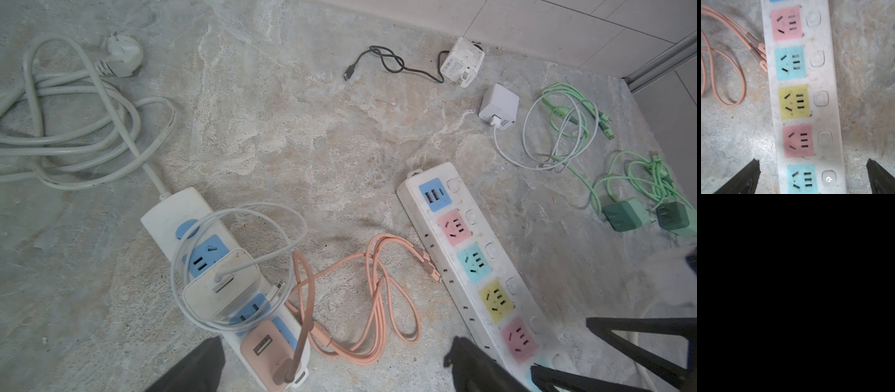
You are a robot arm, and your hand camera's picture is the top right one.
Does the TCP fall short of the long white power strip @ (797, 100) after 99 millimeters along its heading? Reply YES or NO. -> NO
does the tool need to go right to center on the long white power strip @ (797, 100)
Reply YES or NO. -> NO
